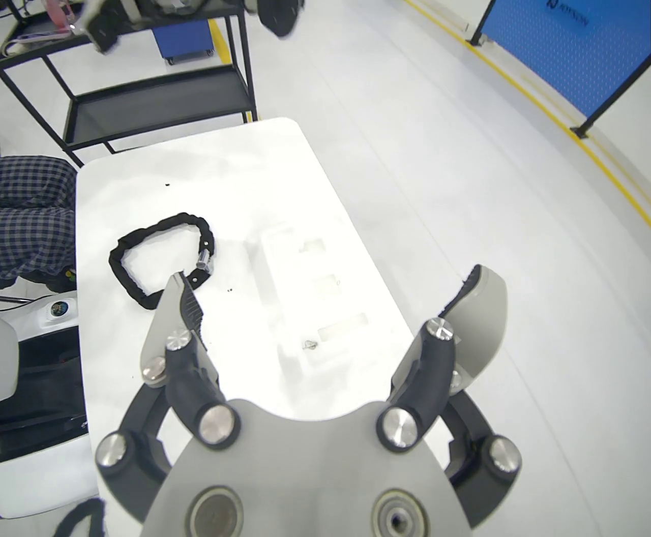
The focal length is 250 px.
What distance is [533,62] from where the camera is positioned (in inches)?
74.46

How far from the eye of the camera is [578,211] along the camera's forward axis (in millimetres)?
1447

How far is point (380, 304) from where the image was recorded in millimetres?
475

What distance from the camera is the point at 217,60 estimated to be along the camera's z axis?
1.752 m

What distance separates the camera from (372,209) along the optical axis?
1307 mm

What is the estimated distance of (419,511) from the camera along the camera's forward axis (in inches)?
1.78

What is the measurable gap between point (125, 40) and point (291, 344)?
9.278 ft

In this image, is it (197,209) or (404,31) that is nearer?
(197,209)

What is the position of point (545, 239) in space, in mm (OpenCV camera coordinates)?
(1327, -96, 1333)

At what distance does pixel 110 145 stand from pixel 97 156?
21.8cm

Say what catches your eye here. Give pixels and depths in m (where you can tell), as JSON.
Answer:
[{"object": "chain lock", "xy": [153, 254]}, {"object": "key", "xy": [308, 345], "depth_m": 0.430}, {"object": "black cart", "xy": [153, 101], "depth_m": 1.007}]

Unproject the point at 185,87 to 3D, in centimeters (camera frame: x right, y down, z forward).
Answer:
(-60.1, -76.8, 106.5)

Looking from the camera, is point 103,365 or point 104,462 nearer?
point 104,462

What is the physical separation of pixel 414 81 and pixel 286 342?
2242 mm

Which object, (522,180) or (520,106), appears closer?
(522,180)

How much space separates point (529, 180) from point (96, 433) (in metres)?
2.254

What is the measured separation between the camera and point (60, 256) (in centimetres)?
65.0

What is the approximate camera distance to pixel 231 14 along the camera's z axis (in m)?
0.749
